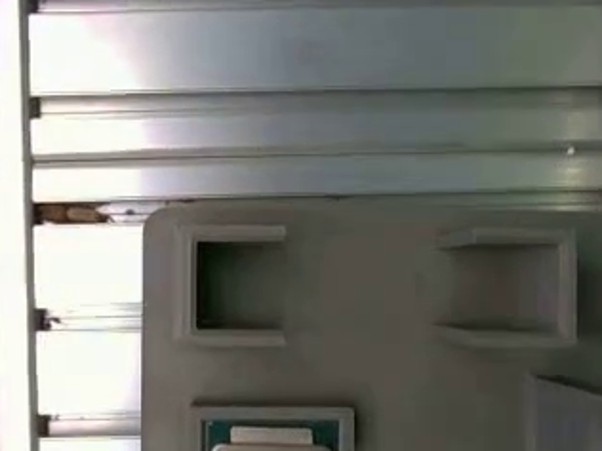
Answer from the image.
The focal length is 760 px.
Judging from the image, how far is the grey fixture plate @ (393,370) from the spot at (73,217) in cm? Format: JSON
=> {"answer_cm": 13.2}
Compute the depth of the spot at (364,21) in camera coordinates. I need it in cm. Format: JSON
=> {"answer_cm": 29.5}
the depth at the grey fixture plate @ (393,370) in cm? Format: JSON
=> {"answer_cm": 28.2}
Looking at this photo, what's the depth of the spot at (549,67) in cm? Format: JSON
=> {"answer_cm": 30.4}
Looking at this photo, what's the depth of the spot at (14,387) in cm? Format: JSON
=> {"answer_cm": 26.8}
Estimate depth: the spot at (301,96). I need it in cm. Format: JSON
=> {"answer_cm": 29.1}
